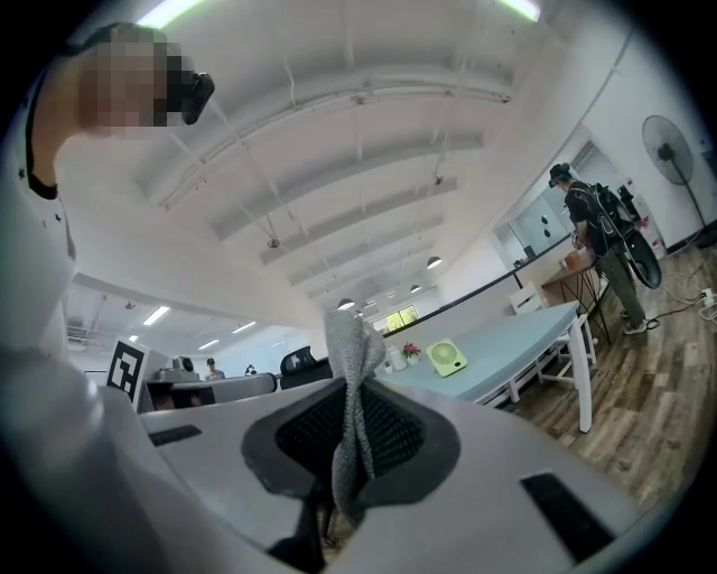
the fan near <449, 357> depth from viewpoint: 65.6 cm.
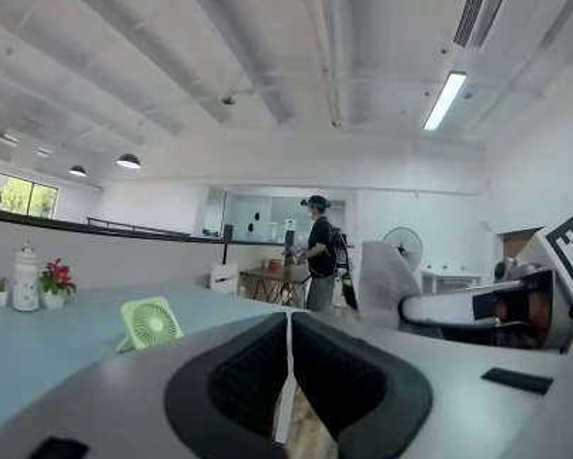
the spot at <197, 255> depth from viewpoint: 139.3 cm.
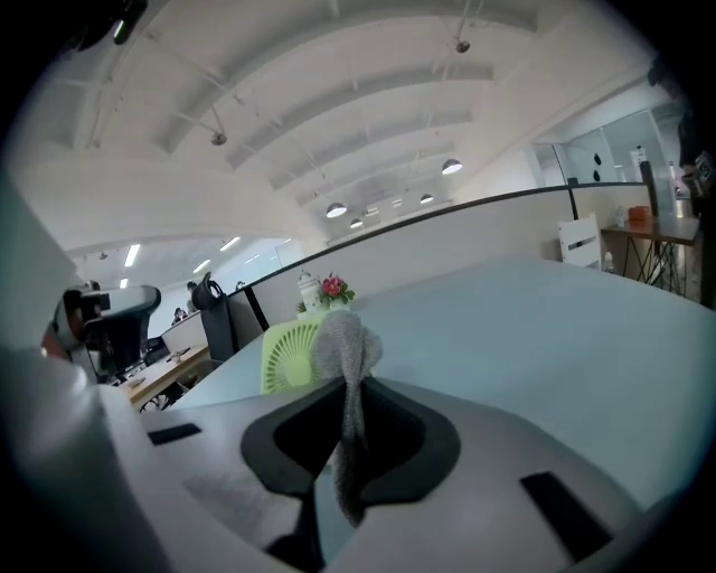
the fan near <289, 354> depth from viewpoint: 18.8 cm.
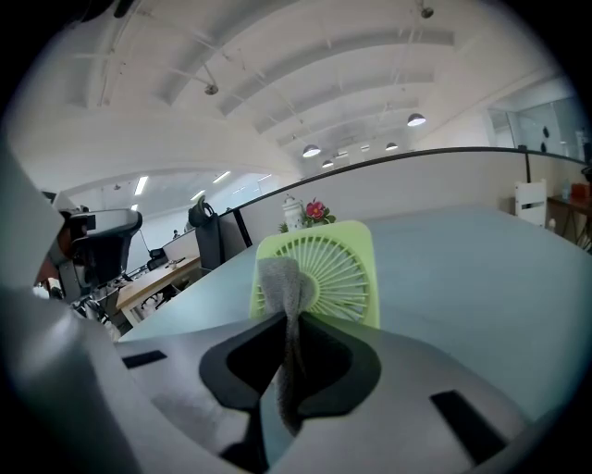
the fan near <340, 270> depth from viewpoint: 12.1 cm.
